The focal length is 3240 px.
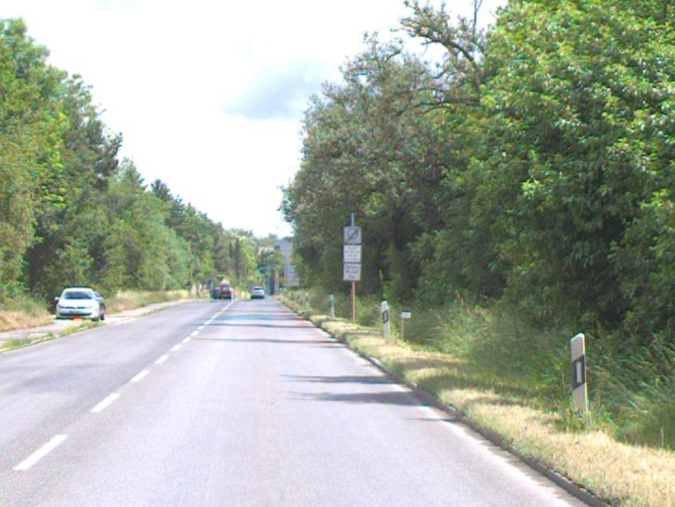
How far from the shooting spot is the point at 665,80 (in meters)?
42.1

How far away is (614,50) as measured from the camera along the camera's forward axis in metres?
43.6

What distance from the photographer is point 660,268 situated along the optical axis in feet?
134

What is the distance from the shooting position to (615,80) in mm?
42484

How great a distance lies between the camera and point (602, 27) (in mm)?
45175

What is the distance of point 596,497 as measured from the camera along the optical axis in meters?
23.9

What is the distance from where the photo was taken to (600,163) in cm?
4244

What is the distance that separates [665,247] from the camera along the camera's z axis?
4373 cm
